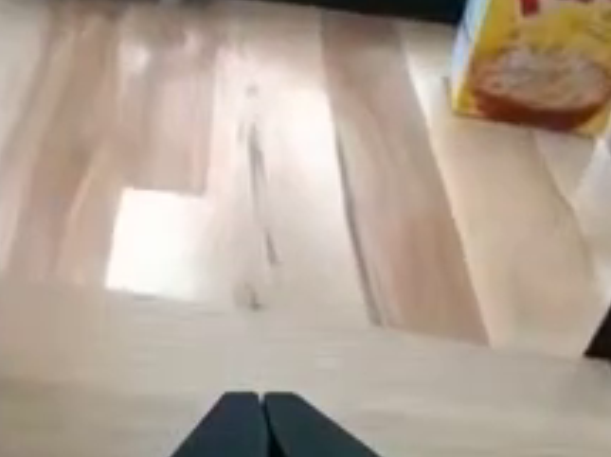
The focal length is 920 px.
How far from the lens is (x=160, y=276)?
1.031 feet

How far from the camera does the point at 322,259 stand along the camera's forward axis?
1.115 ft

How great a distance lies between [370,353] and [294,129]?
192mm

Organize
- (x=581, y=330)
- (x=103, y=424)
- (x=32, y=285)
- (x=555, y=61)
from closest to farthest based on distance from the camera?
(x=103, y=424) < (x=32, y=285) < (x=581, y=330) < (x=555, y=61)

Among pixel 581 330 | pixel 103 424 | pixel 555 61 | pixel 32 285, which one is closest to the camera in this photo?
pixel 103 424

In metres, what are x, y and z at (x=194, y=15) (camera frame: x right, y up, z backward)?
(-0.060, 0.113, -0.494)

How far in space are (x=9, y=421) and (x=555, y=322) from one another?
20.7 centimetres

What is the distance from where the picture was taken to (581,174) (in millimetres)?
428

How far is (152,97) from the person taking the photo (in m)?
0.414

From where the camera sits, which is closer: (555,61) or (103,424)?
(103,424)

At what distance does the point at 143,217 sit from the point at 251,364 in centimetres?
13.1

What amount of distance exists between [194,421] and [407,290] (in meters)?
0.144

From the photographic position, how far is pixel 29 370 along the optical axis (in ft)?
0.683

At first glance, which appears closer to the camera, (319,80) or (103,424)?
(103,424)

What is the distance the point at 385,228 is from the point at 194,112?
0.107 meters

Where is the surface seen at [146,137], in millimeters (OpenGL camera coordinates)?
(-68, 38, -386)

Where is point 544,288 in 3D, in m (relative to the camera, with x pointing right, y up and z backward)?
(0.086, -0.022, -0.351)

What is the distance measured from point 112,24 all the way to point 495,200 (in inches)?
8.35

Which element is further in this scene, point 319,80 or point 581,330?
point 319,80

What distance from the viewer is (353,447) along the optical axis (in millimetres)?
89

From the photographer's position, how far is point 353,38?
0.504m

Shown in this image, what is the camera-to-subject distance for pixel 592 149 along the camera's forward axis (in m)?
0.450

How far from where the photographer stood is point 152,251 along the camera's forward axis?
32.5 centimetres
